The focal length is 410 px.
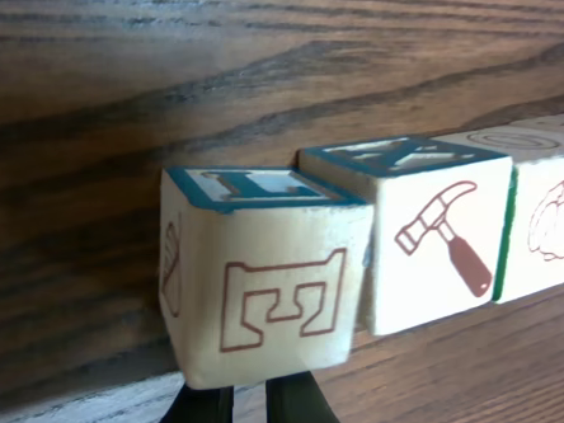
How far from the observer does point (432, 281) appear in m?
0.075

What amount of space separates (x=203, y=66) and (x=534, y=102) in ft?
0.299

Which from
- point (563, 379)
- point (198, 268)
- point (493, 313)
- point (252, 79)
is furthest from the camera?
point (563, 379)

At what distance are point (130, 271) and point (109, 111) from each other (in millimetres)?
32

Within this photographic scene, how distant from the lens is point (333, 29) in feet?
0.283

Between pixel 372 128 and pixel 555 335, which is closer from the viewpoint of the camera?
pixel 372 128

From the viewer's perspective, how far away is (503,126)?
0.364 ft

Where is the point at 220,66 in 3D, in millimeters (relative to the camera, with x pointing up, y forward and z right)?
(28, 79, -12)

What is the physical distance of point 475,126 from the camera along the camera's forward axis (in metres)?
0.110

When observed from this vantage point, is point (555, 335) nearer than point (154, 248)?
No

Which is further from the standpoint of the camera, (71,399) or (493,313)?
(493,313)

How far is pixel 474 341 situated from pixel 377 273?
0.085 metres

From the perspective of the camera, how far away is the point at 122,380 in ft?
0.293

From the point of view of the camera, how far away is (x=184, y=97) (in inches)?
3.05

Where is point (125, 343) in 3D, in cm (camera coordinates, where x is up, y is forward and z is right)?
(-2.9, 8.7, -3.4)

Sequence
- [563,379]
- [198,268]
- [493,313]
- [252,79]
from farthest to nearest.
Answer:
[563,379] → [493,313] → [252,79] → [198,268]

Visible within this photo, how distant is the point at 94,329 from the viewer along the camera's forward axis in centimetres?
8.3

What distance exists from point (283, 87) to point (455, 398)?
4.68 inches

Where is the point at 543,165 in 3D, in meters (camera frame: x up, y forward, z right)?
(0.008, 0.079, 0.047)

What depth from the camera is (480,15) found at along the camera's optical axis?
0.331ft

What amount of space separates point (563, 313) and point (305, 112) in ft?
0.414

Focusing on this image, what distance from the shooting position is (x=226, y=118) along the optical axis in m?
0.082

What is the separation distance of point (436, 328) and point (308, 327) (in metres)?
0.075
